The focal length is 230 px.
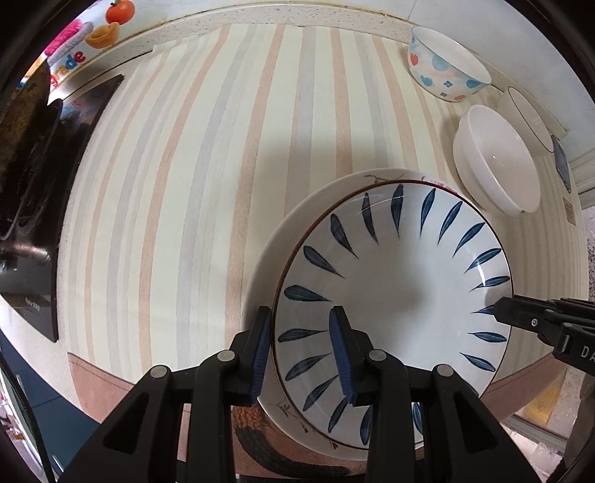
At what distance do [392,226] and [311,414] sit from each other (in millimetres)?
132

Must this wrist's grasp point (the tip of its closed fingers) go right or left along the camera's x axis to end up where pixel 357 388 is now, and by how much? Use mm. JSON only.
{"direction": "right", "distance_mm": 20}

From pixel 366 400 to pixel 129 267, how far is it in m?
0.195

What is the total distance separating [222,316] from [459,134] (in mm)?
267

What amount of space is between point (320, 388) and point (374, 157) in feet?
0.606

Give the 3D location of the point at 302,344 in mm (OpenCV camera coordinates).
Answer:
(2, 54, 127)

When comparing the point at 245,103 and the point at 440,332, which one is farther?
the point at 245,103

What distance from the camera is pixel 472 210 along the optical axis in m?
0.135

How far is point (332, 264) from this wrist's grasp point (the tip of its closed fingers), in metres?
0.035

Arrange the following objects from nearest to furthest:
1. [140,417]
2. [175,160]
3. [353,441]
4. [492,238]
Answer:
[140,417], [353,441], [492,238], [175,160]

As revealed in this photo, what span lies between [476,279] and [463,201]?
0.064 meters

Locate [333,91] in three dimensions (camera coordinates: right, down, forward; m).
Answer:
(0.036, -0.168, 0.191)

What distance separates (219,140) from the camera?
176mm

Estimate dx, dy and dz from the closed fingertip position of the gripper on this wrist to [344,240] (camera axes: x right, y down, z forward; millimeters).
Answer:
(28, -42, 6)

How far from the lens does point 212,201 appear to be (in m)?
0.166

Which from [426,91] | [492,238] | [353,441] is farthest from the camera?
[426,91]

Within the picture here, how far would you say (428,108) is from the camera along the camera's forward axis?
0.198m

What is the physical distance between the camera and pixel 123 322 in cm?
14.6

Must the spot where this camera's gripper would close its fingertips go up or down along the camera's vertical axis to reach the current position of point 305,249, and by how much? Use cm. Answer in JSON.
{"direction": "up", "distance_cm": 3.7}

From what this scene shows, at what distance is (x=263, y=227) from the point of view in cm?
16.4

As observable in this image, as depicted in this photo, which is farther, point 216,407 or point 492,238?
point 492,238

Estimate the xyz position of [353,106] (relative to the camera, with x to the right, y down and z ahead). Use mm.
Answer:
(55, -147, 189)

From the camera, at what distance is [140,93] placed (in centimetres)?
18.7

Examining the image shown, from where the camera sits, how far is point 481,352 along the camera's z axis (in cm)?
13.0

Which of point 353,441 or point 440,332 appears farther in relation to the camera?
point 440,332

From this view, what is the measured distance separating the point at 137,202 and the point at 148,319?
0.104 meters

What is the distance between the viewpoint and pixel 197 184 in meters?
0.168
